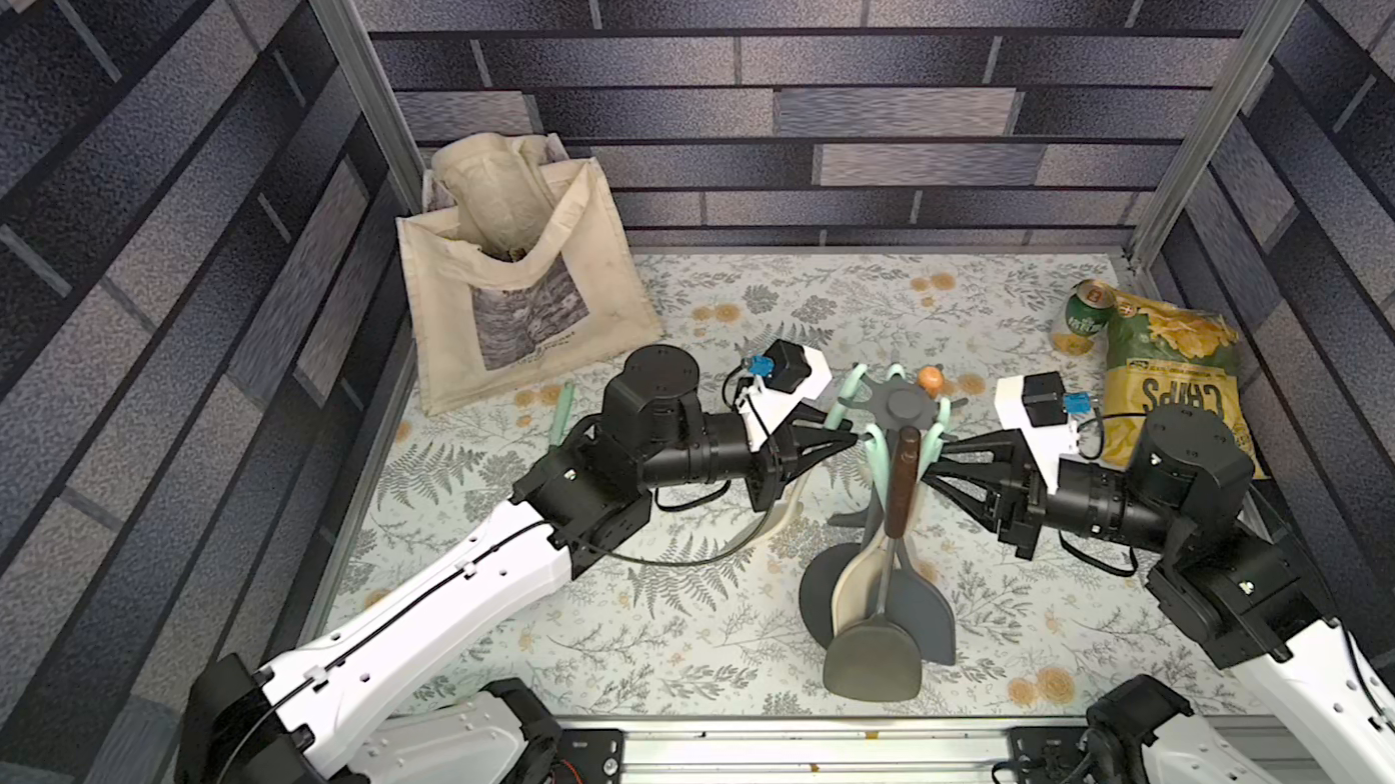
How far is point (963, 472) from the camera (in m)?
0.59
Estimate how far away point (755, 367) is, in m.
0.55
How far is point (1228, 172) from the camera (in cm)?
105.4
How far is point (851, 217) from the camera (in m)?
1.23
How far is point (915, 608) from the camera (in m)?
0.69
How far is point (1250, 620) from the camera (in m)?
0.48
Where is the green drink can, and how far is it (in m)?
(1092, 301), 1.022 m
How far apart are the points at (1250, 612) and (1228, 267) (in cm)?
72.1
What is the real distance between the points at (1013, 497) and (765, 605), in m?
0.41
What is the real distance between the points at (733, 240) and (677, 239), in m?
0.10
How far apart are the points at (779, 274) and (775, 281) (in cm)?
1.4
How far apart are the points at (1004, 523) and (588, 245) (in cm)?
65.7
